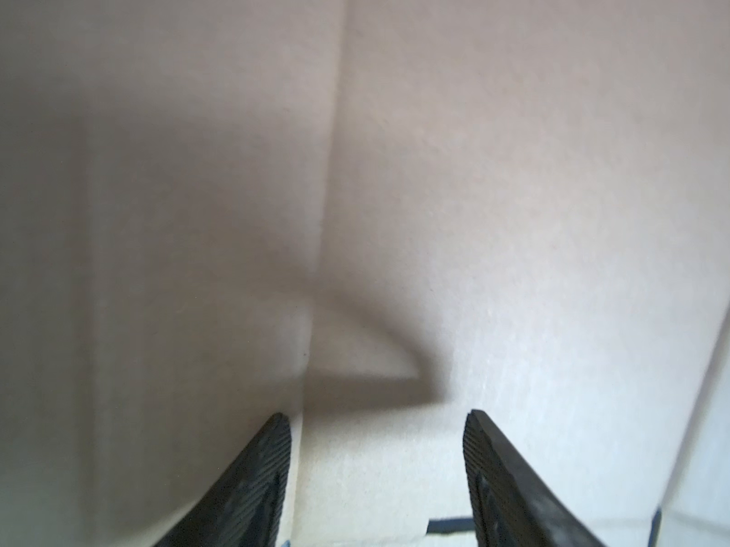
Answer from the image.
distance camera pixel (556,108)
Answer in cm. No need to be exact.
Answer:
9 centimetres
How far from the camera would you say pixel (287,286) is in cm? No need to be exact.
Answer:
9 centimetres
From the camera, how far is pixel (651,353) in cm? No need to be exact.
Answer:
12 centimetres
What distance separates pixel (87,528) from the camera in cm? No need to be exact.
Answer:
8 centimetres
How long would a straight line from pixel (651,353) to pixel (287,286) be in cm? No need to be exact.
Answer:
14 centimetres
